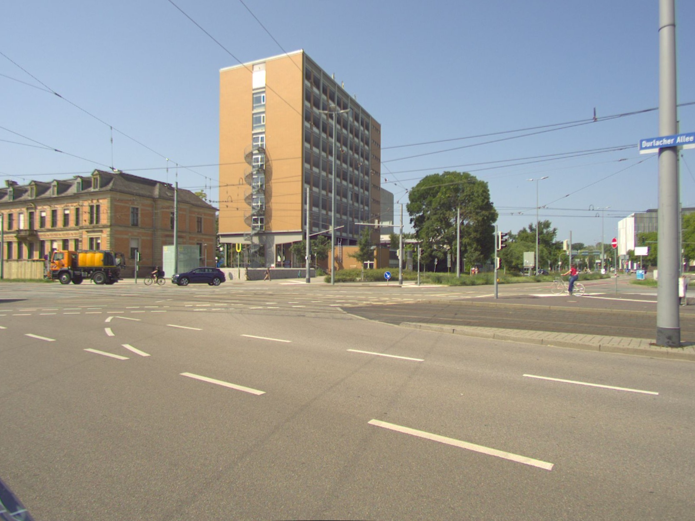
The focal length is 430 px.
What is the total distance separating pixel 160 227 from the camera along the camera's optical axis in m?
59.9

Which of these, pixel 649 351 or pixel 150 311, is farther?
pixel 150 311

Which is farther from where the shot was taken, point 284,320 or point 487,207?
point 487,207

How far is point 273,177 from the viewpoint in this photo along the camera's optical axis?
250ft

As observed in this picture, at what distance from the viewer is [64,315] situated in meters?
13.7

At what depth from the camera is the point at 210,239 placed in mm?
70557

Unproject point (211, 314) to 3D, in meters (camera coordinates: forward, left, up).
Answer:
(14.73, 4.69, -1.80)

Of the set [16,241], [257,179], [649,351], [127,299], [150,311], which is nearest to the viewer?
[649,351]

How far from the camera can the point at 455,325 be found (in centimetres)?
1227

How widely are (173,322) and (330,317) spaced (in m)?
4.79

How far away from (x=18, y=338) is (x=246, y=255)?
66600 millimetres

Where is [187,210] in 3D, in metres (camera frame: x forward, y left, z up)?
(64.76, 24.36, 7.34)

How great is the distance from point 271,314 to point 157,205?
168 feet

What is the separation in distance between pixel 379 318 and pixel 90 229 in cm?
5326

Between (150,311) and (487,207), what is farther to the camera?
(487,207)

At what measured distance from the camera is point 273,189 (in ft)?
250

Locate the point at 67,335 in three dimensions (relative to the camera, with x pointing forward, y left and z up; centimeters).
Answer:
(933, 621, -162)

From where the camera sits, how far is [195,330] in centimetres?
1049

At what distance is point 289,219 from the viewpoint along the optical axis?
2956 inches

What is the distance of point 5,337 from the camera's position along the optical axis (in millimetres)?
9052

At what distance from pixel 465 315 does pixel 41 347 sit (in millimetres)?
11981

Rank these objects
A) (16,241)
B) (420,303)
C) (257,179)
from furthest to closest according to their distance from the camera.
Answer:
(257,179), (16,241), (420,303)

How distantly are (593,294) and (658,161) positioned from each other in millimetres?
20451
